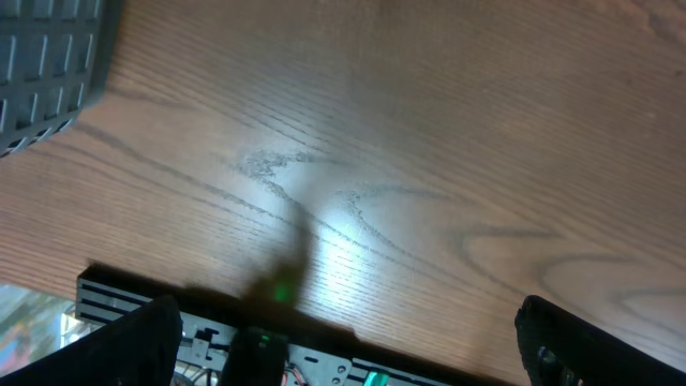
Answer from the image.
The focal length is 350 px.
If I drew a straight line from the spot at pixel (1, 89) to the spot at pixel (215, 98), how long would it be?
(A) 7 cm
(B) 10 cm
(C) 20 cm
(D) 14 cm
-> D
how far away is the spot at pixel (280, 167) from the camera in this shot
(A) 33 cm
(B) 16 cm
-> A
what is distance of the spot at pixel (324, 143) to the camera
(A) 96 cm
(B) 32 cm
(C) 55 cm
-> B
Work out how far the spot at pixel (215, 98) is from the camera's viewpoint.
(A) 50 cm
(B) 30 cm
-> B
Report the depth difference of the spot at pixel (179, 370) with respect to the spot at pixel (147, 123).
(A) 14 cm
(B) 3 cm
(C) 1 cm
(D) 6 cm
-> D
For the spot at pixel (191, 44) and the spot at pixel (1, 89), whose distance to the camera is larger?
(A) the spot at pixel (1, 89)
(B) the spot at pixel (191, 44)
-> B
